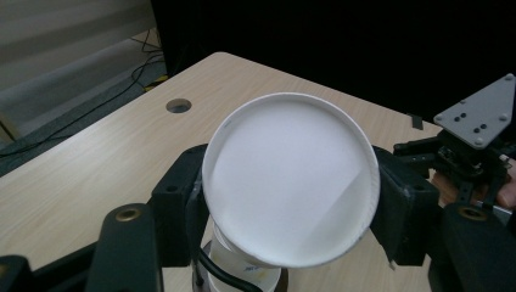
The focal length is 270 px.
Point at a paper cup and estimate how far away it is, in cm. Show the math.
Pixel: (291, 178)
Edges: (203, 180), (379, 180)
Span in the image = 379 - 203 = 176 px
Physical span ≈ 5.2 cm
Distance from the camera = focal length × physical span / span in the image = 270 × 5.2 / 176 = 8.0 cm
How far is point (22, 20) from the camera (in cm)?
107.2
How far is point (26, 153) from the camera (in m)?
1.253
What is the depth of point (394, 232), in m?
0.074
